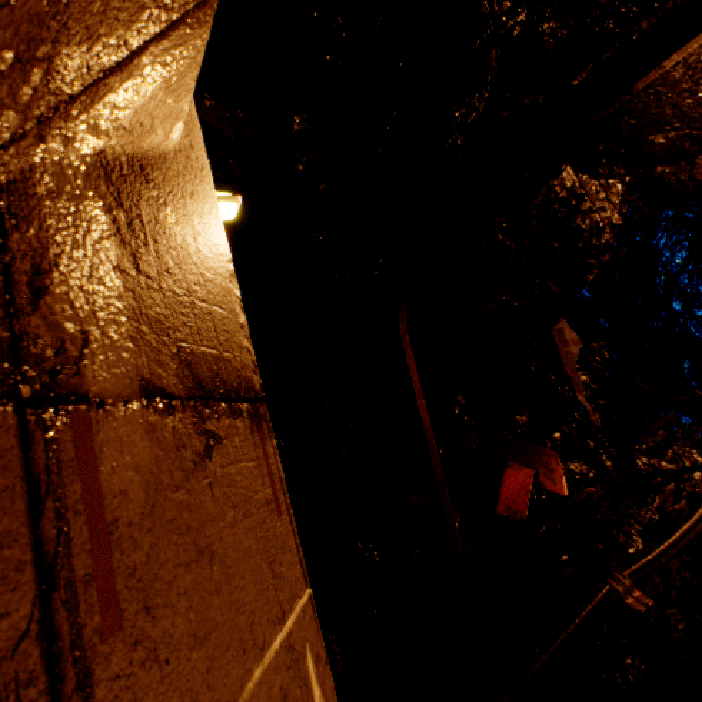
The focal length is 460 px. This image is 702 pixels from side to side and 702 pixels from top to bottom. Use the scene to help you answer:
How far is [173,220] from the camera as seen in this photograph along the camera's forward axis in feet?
3.57

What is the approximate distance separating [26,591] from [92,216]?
54cm

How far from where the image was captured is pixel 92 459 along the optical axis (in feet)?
2.05

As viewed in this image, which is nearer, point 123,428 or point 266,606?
point 123,428

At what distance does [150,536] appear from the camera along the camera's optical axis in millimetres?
698

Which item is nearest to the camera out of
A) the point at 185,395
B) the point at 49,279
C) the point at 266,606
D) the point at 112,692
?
the point at 112,692

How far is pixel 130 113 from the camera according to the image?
87cm

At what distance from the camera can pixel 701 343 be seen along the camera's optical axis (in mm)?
9115

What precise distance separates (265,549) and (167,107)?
1009 millimetres

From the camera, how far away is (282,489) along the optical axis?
129 centimetres

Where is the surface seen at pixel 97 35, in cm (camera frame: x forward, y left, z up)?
(61, 34, 43)

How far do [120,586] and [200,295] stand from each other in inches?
26.2

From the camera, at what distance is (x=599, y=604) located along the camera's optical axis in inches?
148

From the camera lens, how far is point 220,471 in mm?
969

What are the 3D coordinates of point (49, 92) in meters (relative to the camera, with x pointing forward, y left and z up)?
(0.61, 0.39, 0.34)

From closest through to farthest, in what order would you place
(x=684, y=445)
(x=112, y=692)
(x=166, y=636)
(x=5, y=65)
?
(x=5, y=65), (x=112, y=692), (x=166, y=636), (x=684, y=445)

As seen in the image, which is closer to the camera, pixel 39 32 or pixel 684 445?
pixel 39 32

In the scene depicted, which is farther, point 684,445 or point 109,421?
point 684,445

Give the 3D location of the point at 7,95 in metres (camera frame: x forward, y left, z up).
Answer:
(0.54, 0.40, 0.30)

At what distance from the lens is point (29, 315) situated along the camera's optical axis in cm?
58

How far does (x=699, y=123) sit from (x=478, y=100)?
3956 millimetres

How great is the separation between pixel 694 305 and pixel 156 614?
1274 cm

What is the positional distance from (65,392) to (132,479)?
0.53 ft
